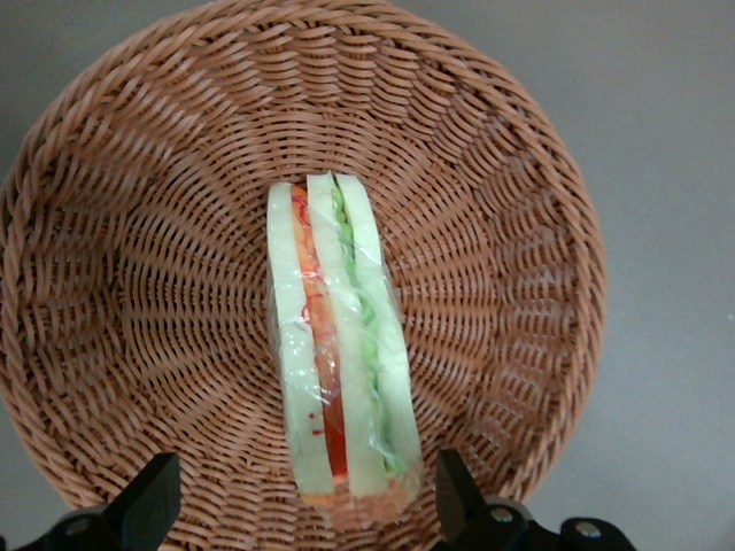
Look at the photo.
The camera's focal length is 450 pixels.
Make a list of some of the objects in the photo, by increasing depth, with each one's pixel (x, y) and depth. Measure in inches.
wrapped sandwich: [339, 344], 6.5 in
brown wicker basket: [133, 324], 9.8 in

